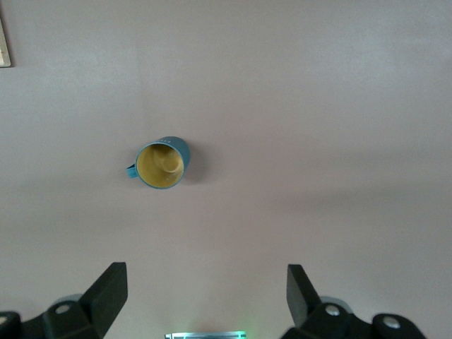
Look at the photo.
(1) Does reaching the cup @ [162, 162] mean moving the hand left or right?
Solution: left
(2) I want to know the distance between the gripper fingertips and the handle @ [131, 169]. Give it in millimeters.
Solution: ~350 mm
(3) Would moving the gripper 700 mm in its pointing direction leave it still before the cup @ [162, 162]? Write 1 for yes and 0 for no.
Solution: 0
